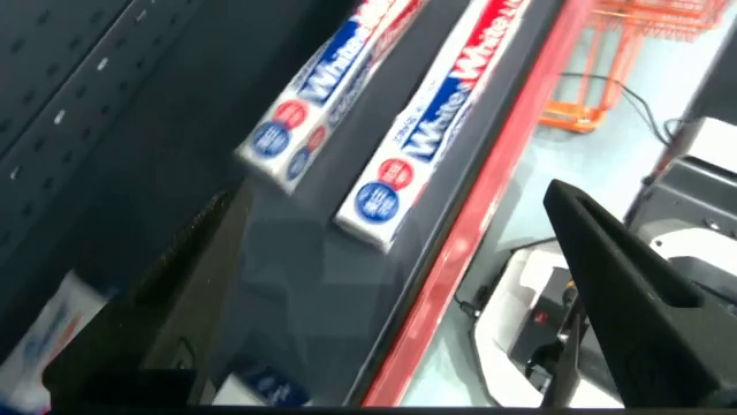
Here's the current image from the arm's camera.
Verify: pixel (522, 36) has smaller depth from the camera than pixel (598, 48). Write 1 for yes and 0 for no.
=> 1
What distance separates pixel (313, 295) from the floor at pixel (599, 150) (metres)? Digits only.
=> 1.138
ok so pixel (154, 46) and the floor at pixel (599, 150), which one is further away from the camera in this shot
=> floor at pixel (599, 150)
